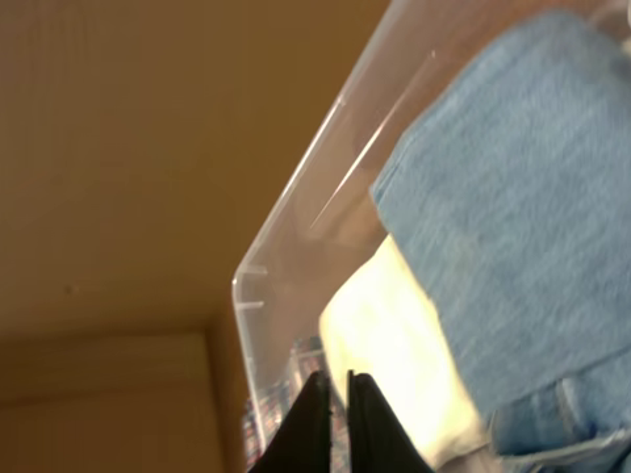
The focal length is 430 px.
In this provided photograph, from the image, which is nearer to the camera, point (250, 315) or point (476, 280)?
point (476, 280)

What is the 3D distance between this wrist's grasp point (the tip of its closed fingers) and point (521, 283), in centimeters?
13.9

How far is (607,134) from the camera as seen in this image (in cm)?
18.1

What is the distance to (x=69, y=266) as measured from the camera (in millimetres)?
664

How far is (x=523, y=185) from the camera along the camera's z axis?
21.3 cm

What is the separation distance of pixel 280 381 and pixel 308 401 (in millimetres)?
325

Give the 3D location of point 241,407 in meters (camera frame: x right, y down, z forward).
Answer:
(-0.127, 0.299, 0.753)

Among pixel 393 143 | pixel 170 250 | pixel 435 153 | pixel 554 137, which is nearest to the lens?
pixel 554 137

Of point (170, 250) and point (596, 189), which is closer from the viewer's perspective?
point (596, 189)

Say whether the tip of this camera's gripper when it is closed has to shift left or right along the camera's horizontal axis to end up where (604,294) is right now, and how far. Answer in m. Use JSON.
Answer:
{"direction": "right", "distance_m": 0.111}

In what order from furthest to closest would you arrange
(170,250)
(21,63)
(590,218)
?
(170,250) → (21,63) → (590,218)

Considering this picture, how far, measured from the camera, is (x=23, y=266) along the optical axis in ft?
2.092

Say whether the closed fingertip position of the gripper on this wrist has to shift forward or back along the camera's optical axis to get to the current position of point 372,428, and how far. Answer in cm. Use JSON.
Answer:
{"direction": "back", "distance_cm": 2.9}

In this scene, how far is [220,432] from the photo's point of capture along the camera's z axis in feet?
2.744

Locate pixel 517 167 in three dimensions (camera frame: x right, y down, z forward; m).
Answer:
(0.108, -0.037, 0.219)

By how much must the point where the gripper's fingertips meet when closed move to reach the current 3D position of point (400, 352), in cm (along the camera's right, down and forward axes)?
(6.0, 5.8, 23.9)

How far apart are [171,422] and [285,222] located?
25.01 inches

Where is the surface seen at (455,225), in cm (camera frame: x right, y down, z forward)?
(8.0, -0.6, 23.8)

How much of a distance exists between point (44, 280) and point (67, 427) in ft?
0.884

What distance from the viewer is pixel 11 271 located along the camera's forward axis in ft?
2.104

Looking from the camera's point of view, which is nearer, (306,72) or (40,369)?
(306,72)

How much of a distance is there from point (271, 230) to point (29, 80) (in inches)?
11.05

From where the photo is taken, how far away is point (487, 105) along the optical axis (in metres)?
0.240

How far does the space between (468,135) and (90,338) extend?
830 mm

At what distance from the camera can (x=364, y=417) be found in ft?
0.228

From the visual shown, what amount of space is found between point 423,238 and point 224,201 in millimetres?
428

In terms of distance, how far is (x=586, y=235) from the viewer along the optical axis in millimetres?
179
